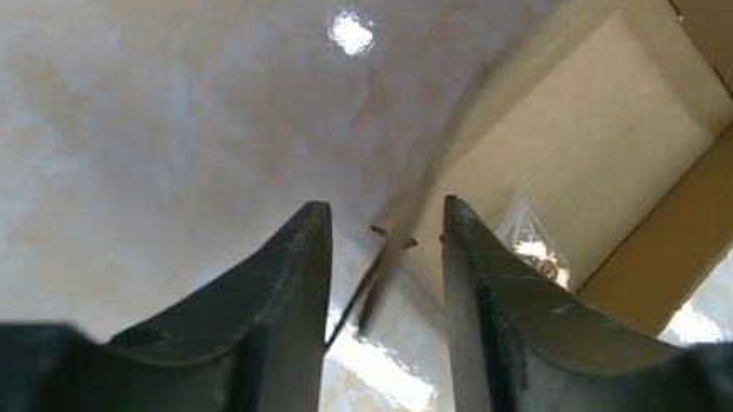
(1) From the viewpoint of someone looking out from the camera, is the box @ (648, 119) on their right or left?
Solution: Right
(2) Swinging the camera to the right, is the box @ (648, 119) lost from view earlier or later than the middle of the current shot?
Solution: Later
